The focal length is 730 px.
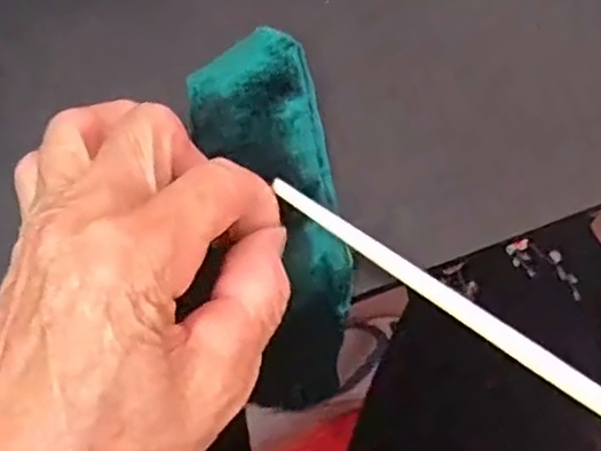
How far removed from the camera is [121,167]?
0.197 meters

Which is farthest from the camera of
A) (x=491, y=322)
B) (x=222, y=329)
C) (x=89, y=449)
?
(x=491, y=322)

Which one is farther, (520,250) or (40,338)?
(520,250)

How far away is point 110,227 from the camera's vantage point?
0.173 metres

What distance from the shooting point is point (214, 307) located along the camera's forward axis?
0.194 metres

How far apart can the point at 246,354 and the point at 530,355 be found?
0.095m

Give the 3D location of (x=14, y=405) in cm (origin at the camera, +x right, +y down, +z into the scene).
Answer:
(-6.5, 4.1, 16.6)

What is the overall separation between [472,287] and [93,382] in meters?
0.344

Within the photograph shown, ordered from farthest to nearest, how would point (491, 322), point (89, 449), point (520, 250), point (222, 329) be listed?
1. point (520, 250)
2. point (491, 322)
3. point (222, 329)
4. point (89, 449)

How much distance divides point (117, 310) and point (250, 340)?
0.041 meters

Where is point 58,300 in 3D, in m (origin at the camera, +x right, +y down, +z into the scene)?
(-0.056, 0.017, 0.169)

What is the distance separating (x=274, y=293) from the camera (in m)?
0.204

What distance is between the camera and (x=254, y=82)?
240 millimetres

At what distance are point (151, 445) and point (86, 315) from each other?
35 mm

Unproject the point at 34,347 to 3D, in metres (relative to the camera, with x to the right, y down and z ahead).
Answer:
(-0.061, 0.028, 0.167)

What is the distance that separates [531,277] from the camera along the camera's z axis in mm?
470

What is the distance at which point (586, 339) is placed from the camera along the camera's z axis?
1.538 feet

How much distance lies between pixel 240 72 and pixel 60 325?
0.110 metres

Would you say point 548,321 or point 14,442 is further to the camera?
point 548,321

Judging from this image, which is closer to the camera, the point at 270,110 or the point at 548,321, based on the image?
the point at 270,110

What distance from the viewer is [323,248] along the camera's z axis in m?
0.231

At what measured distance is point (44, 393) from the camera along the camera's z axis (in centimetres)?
16.4

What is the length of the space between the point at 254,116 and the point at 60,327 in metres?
0.102
